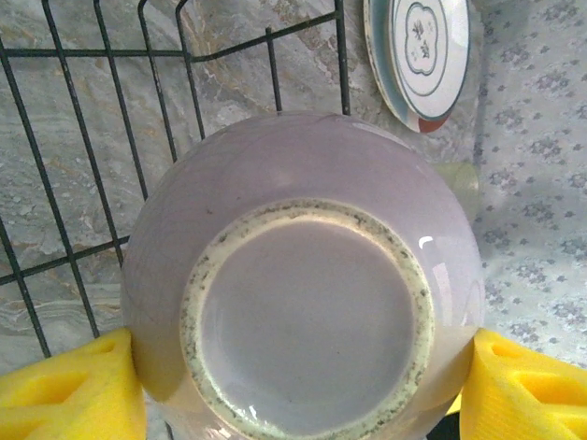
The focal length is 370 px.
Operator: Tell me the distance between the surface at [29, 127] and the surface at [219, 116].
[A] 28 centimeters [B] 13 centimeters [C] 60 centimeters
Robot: [B]
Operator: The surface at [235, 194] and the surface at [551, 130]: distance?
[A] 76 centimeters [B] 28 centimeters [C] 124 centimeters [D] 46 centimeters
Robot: [A]
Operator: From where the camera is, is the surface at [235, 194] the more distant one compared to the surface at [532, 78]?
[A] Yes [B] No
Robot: [B]
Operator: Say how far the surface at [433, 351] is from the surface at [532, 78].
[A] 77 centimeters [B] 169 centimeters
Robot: [A]
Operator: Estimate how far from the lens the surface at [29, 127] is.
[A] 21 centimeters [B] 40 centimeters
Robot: [A]
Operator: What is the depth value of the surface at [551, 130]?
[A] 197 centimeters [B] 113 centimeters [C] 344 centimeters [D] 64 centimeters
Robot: [D]
